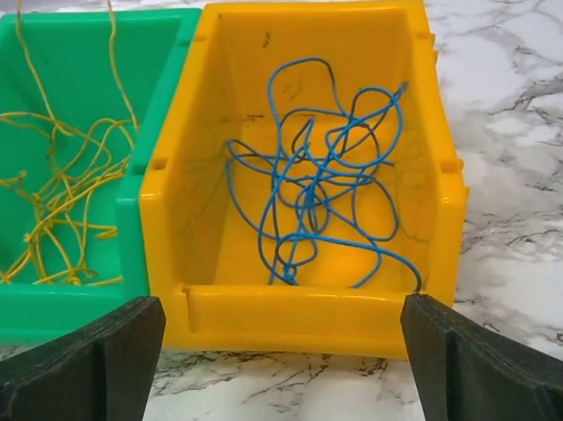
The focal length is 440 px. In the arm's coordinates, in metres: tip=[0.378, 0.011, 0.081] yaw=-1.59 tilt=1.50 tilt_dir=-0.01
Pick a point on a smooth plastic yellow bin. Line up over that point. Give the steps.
Smooth plastic yellow bin: pixel (207, 270)
Going straight down, the gripper lands at: (289, 344)
Error right in the image ≈ -0.043 m
Error up in the image ≈ 0.050 m
Image right, in the arm's axes = (cos(yaw), sin(yaw)) = (cos(-1.59), sin(-1.59)) = (-0.019, -1.000)
Image up, in the arm's axes = (-sin(yaw), cos(yaw)) = (1.000, -0.019)
Move = error right × image right + error up × image up = -0.043 × (-0.019, -1.000) + 0.050 × (1.000, -0.019) = (0.051, 0.042) m
Target = tip + move = (0.378, 0.011) + (0.051, 0.042) = (0.429, 0.053) m
Distance to move = √(0.051² + 0.042²) = 0.066 m
Lined up before moving (within 0.02 m)? 0.066 ≥ 0.02, so no
